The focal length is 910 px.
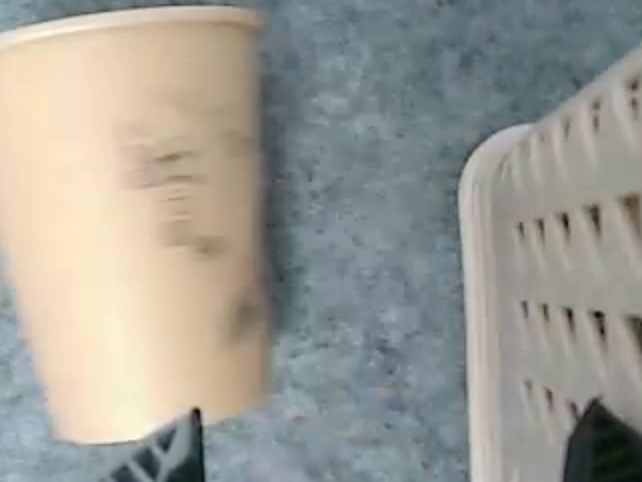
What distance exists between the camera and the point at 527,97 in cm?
21.0

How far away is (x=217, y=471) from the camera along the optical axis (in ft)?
0.717

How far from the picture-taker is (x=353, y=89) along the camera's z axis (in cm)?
20.5

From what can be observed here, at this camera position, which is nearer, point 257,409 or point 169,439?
point 169,439

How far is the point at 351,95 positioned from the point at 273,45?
0.020 m

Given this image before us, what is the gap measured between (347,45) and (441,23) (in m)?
0.022

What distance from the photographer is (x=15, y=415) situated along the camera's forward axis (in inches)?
8.56

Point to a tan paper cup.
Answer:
[127,227]

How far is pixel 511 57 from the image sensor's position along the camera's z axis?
0.209m

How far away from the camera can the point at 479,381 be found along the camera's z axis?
21.8 cm

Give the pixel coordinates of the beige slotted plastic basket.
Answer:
(605, 269)

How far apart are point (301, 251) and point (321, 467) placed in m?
0.053

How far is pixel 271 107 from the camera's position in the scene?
0.204m

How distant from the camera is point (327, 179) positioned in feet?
0.680

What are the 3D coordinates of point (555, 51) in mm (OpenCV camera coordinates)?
(53, -43, 210)

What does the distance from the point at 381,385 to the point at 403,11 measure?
0.086m

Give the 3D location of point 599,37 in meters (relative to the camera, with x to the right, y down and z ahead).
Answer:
(0.062, -0.046, 0.210)
